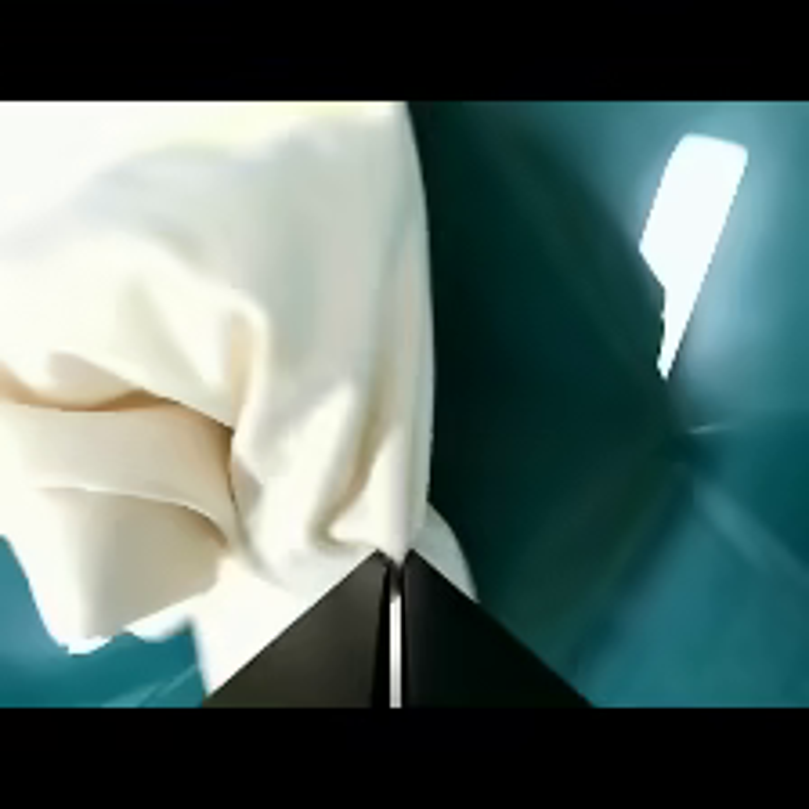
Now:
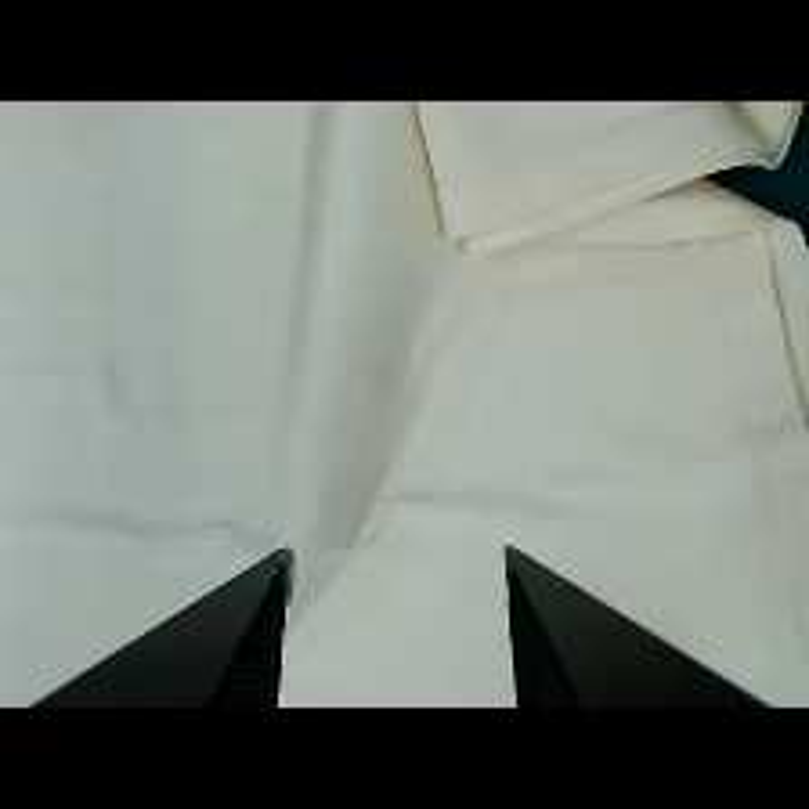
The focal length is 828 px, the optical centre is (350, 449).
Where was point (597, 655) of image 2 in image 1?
on the gripper
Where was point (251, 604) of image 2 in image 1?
on the gripper
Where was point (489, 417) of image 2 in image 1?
out of view
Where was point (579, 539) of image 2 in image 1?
out of view
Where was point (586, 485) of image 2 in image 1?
out of view
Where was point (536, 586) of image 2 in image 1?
on the gripper
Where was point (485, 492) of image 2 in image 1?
out of view
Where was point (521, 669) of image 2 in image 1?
on the gripper
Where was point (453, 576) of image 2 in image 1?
out of view
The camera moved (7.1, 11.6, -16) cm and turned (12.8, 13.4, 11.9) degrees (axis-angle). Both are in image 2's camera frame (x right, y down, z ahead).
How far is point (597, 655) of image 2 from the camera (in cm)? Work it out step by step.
Match in image 1: it moves with the camera, so can't triangulate
Depth by eye ≈ 11.6 cm
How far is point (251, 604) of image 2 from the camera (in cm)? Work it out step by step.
Match in image 1: it moves with the camera, so can't triangulate
Depth by eye ≈ 13.9 cm
